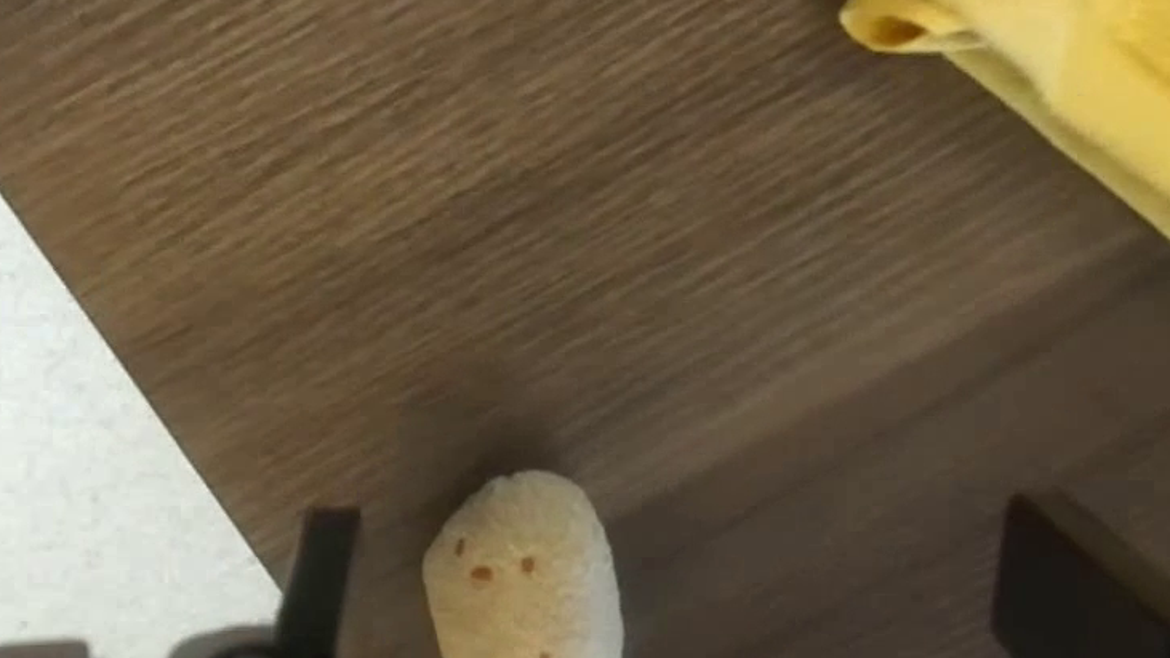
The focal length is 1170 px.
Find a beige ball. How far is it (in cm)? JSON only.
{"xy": [520, 570], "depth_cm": 22.6}
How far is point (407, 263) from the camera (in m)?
0.23
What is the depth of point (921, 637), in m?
0.27
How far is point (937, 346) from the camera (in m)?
0.25
